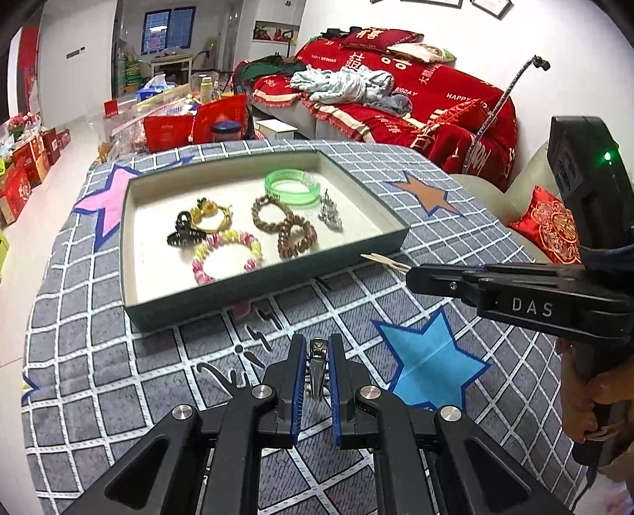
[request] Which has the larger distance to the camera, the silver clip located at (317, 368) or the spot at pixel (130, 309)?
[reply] spot at pixel (130, 309)
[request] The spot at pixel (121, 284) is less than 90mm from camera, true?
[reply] No
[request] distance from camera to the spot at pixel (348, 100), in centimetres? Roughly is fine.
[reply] 137
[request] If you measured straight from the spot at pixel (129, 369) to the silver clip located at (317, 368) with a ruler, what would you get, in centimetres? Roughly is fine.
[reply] 15
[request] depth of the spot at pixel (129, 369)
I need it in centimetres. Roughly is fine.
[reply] 14
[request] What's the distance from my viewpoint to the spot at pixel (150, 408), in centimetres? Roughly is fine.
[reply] 13
